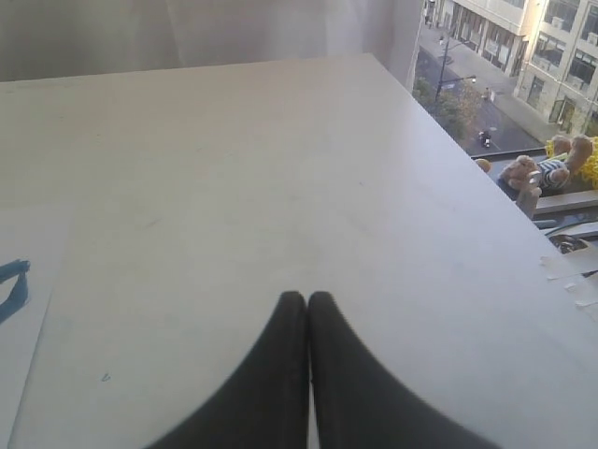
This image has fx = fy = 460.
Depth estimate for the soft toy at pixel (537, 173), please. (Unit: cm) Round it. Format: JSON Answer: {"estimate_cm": 132}
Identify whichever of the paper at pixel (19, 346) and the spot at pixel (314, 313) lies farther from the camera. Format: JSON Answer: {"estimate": "paper at pixel (19, 346)"}
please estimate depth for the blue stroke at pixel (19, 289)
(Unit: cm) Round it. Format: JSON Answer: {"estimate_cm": 34}
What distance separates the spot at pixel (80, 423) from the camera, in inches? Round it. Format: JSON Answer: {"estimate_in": 10}
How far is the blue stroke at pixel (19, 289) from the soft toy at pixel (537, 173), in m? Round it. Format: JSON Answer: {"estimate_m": 1.33}
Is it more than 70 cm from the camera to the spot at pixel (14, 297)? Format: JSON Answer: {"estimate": false}
